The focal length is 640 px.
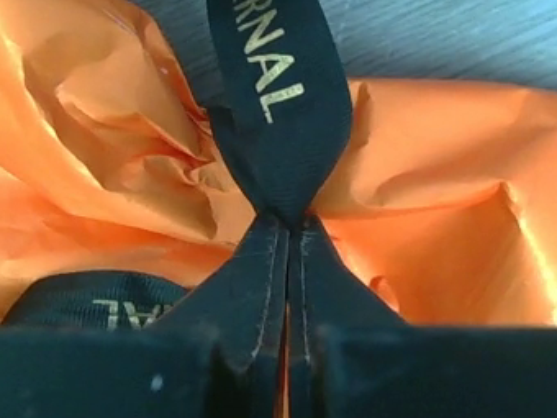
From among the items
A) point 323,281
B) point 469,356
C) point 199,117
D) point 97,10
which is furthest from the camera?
point 199,117

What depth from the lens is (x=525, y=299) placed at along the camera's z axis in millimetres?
133

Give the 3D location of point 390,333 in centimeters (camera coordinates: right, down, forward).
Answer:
(0.6, 0.7, 3.5)

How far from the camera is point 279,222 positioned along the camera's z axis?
5.19 inches

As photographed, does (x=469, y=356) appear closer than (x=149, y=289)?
Yes

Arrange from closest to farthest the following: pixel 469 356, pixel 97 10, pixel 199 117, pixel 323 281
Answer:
pixel 469 356, pixel 323 281, pixel 97 10, pixel 199 117

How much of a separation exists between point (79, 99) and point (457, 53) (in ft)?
0.337

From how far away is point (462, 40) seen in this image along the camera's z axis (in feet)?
0.570

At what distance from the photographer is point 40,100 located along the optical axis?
13.2 cm

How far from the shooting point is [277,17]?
0.139m

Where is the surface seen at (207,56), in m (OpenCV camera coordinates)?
(-0.021, -0.044, 0.183)

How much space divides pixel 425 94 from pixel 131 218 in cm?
7.4

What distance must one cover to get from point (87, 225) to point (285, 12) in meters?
0.072

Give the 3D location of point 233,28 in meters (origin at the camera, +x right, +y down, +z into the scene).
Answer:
(-0.010, -0.041, 0.143)

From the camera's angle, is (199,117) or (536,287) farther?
(199,117)

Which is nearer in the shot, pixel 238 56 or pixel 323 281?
pixel 323 281

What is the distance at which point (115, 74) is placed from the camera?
13.7 cm

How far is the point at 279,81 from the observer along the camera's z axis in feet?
0.449

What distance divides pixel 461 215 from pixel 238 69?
58mm

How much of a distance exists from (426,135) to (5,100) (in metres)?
0.091

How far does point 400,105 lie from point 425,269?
3.9 cm

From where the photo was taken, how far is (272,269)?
0.347 feet

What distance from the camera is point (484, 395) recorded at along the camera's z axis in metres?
0.033
